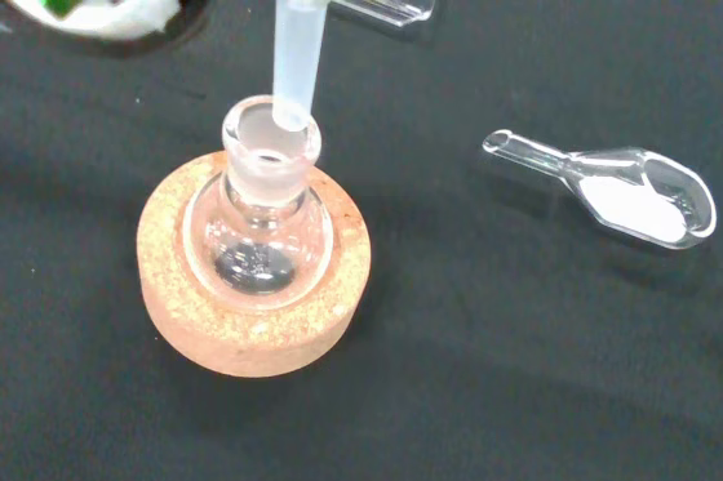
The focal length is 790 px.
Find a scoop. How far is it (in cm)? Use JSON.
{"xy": [638, 192], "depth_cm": 34.8}
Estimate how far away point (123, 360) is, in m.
0.27
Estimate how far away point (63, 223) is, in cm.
28.9
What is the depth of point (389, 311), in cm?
30.8
